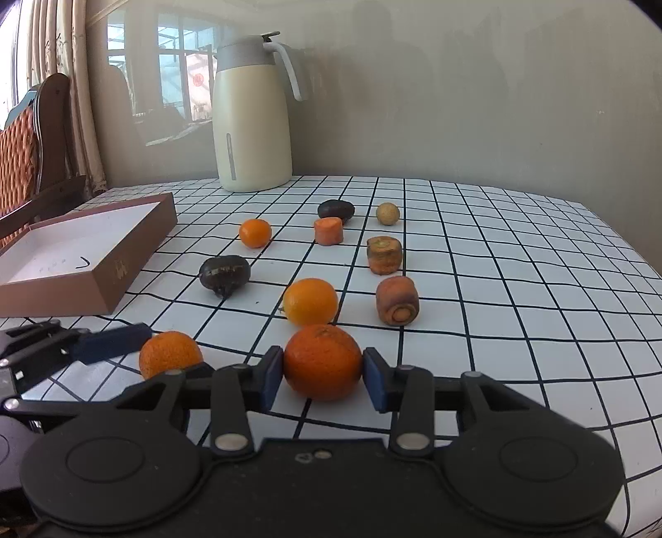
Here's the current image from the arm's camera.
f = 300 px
**depth of the small tan fruit located at (388,213)
Round it. Answer in a sentence.**
The small tan fruit located at (388,213) sits 34cm from the camera.

**I'd like to know the distance between the spot at (190,241) and the brown open box located at (120,269). Round it. Answer in a sentence.**
The segment joining the spot at (190,241) and the brown open box located at (120,269) has a length of 11cm.

**please estimate depth for the cream thermos jug located at (253,120)
Round it. Answer in a sentence.**
The camera depth at the cream thermos jug located at (253,120) is 43cm.

**Which is closer to where the photo was taken from, the checked table located at (517,290) or the spot at (64,265)? Answer in a sentence.**
In the depth comparison of the checked table located at (517,290) and the spot at (64,265), the closer one is the checked table located at (517,290).

**Camera distance of the yellow-orange citrus located at (310,301)? Round it. Answer in a sentence.**
The yellow-orange citrus located at (310,301) is at a depth of 20cm.

